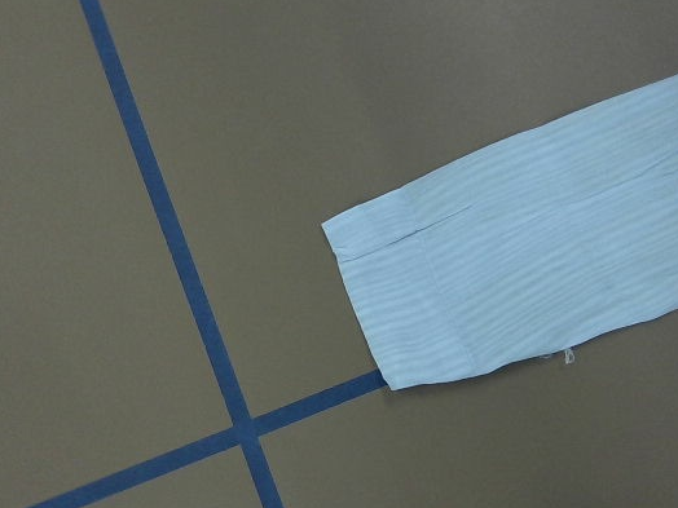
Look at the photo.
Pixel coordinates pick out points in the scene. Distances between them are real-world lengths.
spatial distance the point at (478, 201) to the point at (454, 146): 3.4 cm.
real distance the point at (633, 26) to the point at (136, 473): 37.7 cm.
the point at (83, 89)–the point at (506, 89) distance: 23.7 cm.
camera depth of the point at (478, 201): 33.8 cm.
camera range to the point at (454, 146): 34.2 cm.
the point at (47, 322) camera distance: 31.7 cm.
